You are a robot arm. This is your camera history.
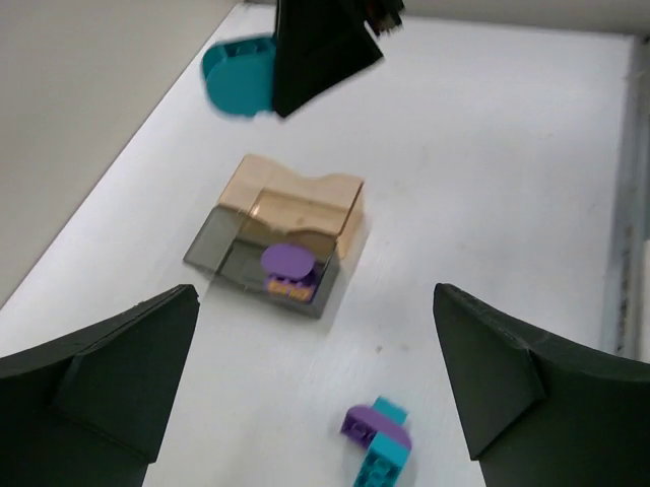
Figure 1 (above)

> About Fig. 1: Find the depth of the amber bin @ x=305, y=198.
Looks like 53.1 centimetres.
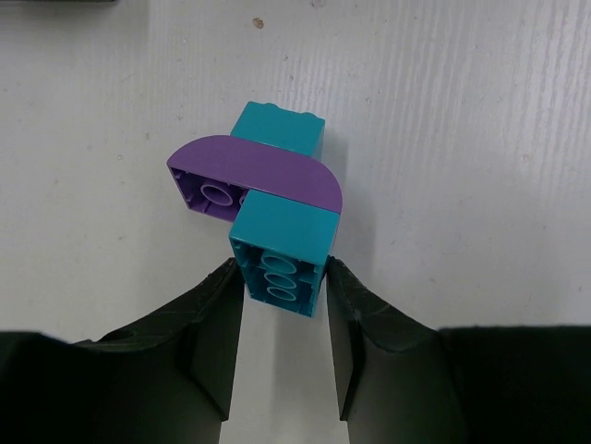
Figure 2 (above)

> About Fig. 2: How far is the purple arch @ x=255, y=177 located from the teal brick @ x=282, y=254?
About 2.9 centimetres.
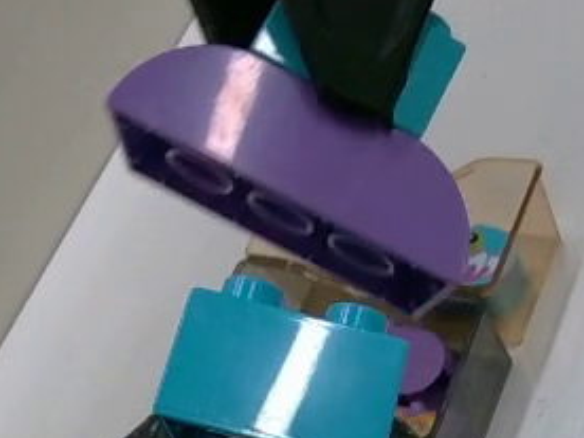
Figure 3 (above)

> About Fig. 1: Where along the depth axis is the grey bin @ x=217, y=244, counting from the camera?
It's 48.7 centimetres away.
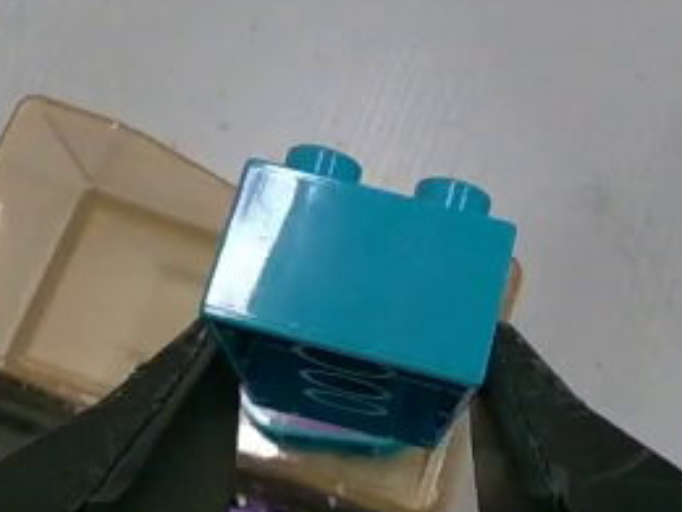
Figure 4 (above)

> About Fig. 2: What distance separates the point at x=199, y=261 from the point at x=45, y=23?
Straight line: 15.0 centimetres.
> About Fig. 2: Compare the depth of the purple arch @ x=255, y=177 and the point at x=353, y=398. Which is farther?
I'd go with the purple arch @ x=255, y=177.
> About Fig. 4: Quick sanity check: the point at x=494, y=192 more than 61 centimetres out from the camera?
No.
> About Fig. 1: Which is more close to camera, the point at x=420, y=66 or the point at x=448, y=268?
Should be the point at x=448, y=268.
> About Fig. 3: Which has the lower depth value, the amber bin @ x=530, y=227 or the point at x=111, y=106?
The point at x=111, y=106, it seems.
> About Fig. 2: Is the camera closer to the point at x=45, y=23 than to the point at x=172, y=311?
No.
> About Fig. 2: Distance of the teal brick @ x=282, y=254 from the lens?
About 11.0 centimetres from the camera.
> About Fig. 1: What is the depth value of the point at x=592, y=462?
Approximately 6.4 centimetres.
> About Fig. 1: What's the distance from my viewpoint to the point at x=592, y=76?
It's 56.5 centimetres away.
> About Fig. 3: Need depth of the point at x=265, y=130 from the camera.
The depth is 13.1 centimetres.
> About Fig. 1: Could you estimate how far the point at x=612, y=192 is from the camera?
It's about 47.4 centimetres away.
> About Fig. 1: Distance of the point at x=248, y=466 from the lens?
It's about 39.0 centimetres away.
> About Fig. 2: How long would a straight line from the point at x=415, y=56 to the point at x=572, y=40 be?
It comes to 5.9 centimetres.
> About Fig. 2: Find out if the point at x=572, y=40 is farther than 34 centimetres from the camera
No.
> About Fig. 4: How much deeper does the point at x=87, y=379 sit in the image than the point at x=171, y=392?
Around 23.7 centimetres deeper.
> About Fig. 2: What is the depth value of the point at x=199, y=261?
Approximately 18.9 centimetres.
